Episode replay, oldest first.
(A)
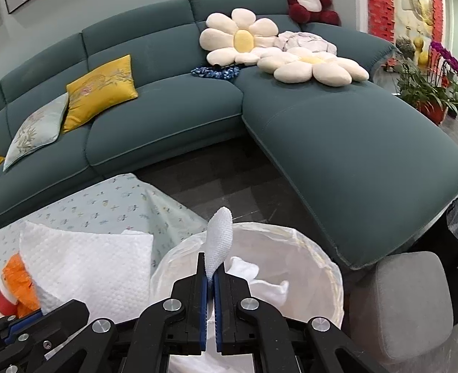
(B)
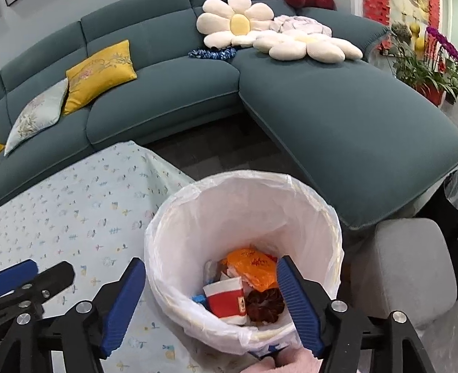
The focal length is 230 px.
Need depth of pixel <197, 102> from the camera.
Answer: 90.1 centimeters
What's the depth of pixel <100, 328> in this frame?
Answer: 6.3 centimeters
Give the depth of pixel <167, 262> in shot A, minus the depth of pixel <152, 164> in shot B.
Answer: -20.7 centimeters
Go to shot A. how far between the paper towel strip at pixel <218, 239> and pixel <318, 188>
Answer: 48.8 centimeters
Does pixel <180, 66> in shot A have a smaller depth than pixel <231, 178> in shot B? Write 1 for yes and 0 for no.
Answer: 0
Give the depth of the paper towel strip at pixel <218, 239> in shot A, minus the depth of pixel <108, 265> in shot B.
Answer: -19.5 centimeters
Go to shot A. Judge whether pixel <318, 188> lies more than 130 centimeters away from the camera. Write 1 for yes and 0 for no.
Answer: 0
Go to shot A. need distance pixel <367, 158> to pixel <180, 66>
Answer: 111.2 centimeters
